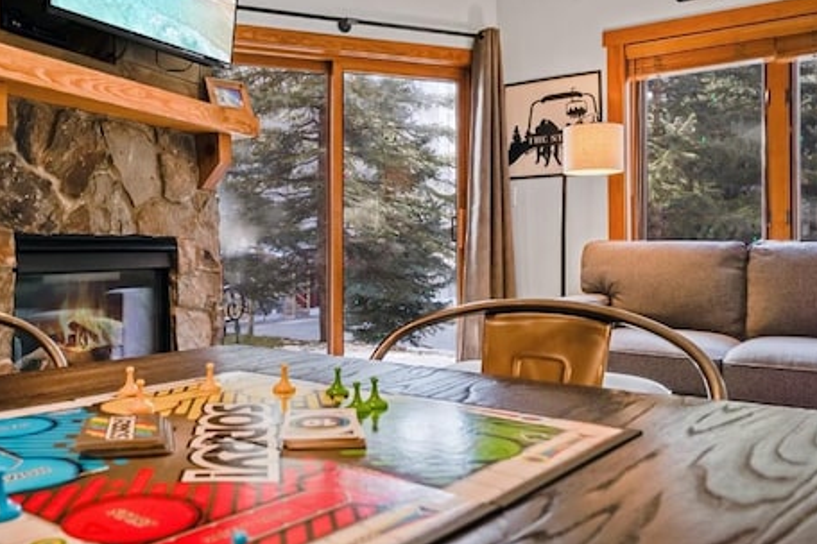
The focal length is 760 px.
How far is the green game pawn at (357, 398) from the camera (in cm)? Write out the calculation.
Edge pixels: (353, 382), (365, 418)
Physical size: about 4.7 cm
Apparent size = sqrt((365 - 353)^2 + (418 - 382)^2) = 38 px
Depth = focal length * physical size / apparent size = 760 * 4.7 / 38 = 94.0 cm
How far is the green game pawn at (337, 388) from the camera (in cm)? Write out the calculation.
Edge pixels: (334, 367), (345, 401)
Physical size: about 4.8 cm
Apparent size = sqrt((345 - 334)^2 + (401 - 367)^2) = 36 px
Depth = focal length * physical size / apparent size = 760 * 4.8 / 36 = 101.3 cm
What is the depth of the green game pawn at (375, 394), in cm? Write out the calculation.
Edge pixels: (370, 378), (383, 411)
Physical size: about 4.7 cm
Apparent size = sqrt((383 - 370)^2 + (411 - 378)^2) = 35 px
Depth = focal length * physical size / apparent size = 760 * 4.7 / 35 = 102.1 cm
